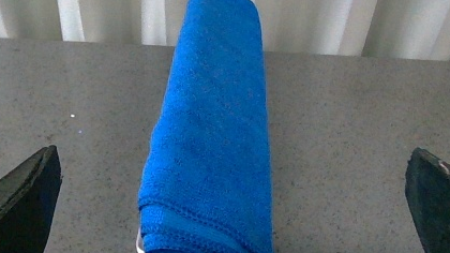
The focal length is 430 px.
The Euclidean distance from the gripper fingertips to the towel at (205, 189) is 21.1 cm.
